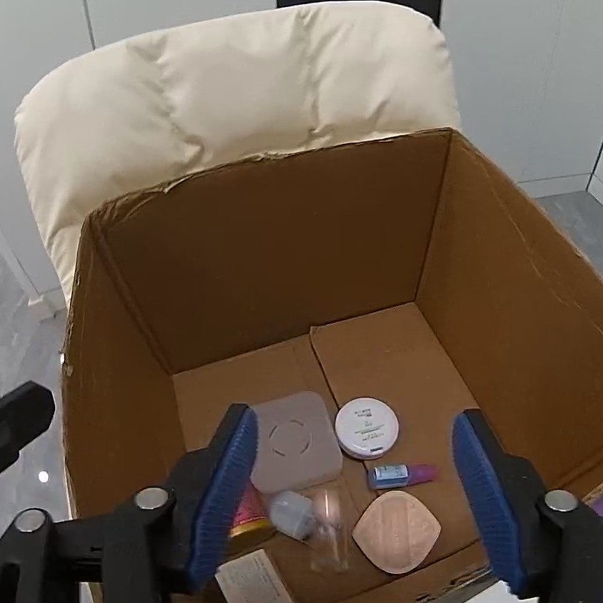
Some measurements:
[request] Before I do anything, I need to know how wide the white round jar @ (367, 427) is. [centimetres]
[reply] ~5.6 centimetres
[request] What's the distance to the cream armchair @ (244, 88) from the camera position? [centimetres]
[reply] ~41.3 centimetres
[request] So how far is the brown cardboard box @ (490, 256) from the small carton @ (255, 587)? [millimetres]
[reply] ~307 millimetres
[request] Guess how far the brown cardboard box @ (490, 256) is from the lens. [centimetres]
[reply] ~33.2 centimetres
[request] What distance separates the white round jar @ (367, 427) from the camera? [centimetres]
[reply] ~36.2 centimetres
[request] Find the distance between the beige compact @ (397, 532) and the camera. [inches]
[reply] ~11.9 inches
